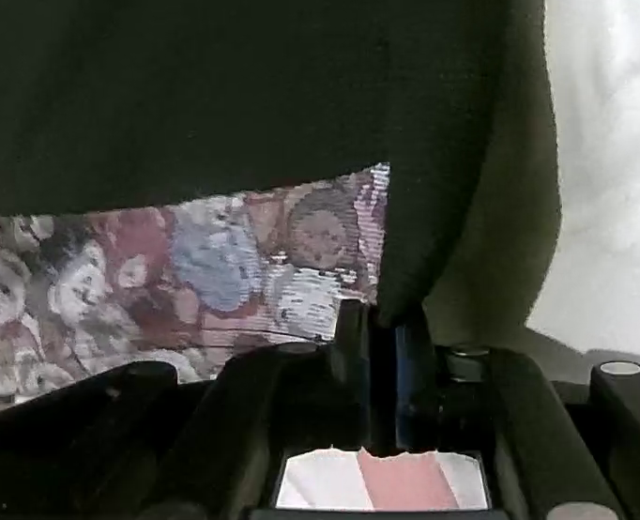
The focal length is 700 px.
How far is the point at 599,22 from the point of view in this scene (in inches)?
5.96

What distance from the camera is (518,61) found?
0.165 metres

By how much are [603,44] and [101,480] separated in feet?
0.470

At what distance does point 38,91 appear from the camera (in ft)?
0.902

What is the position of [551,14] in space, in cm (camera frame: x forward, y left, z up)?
(15.9, -5.7, 6.0)

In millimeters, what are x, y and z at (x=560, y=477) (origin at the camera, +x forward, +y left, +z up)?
(68, -25, -24)

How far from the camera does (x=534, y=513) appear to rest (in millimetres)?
63

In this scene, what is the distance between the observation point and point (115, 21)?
0.805 ft

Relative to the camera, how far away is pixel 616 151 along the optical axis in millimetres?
154

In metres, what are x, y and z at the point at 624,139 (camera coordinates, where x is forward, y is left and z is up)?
(0.152, -0.072, 0.027)

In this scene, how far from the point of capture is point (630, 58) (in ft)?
0.486

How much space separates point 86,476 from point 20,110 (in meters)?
0.254

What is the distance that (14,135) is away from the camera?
11.29 inches

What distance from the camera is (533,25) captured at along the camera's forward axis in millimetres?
162

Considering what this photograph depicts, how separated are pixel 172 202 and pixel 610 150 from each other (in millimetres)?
147

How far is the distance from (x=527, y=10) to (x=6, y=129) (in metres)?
0.234
